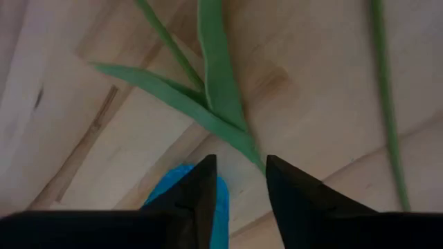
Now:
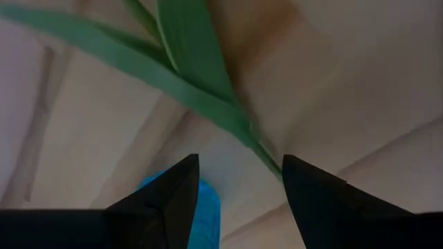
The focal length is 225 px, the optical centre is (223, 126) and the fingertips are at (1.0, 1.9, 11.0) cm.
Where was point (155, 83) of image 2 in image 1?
[193, 115]
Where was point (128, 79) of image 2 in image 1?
[169, 110]
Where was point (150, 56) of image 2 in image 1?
[195, 101]
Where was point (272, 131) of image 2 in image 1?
[268, 151]
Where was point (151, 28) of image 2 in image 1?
[197, 82]
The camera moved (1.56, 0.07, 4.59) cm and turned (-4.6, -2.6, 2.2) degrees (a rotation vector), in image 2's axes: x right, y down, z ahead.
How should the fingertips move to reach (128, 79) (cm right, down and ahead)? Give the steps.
Match in image 1: (169, 110)
Lens distortion: small
Without the rotation = (169, 110) rotated by (4.6, 2.6, -2.2) degrees = (178, 94)
Shift in x = 178 - 128 = 50 px
Pixels from centre = 178 - 223 = -45 px
Depth = (focal length · move right - pixels from centre · move ahead) / shift = (225 · 1.56 - (-45) · 4.59) / 50 = (351 - (-206.55)) / 50 = 557.55 / 50 = 11.2 cm
Right of the camera = (x - centre x) · depth / focal length = (128 - 223) · 11.2 / 225 = -4.7 cm
Down from the camera = (y - centre y) · depth / focal length = (79 - 126) · 11.2 / 225 = -2.3 cm
Offset = (right, down, depth) - fingertips = (-4.7, -2.3, 11.2) - (1.0, 1.9, 11.0) = (-5.7, -4.2, 0.2) cm
If I closed now, would that point be between the fingertips? no
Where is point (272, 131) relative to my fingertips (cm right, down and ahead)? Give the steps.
Match in image 1: (268, 151)
Lens distortion: small
Without the rotation = (268, 151) rotated by (4.6, 2.6, -2.2) degrees = (279, 131)
Shift in x = 279 - 272 = 7 px, too small to triangulate
Depth ≈ 11.2 cm
Right of the camera = (x - centre x) · depth / focal length = (272 - 223) · 11.2 / 225 = 2.4 cm
Down from the camera = (y - centre y) · depth / focal length = (131 - 126) · 11.2 / 225 = 0.2 cm
Offset = (right, down, depth) - fingertips = (2.4, 0.2, 11.2) - (1.0, 1.9, 11.0) = (1.4, -1.7, 0.2) cm
If I closed now, would that point be between the fingertips? maybe
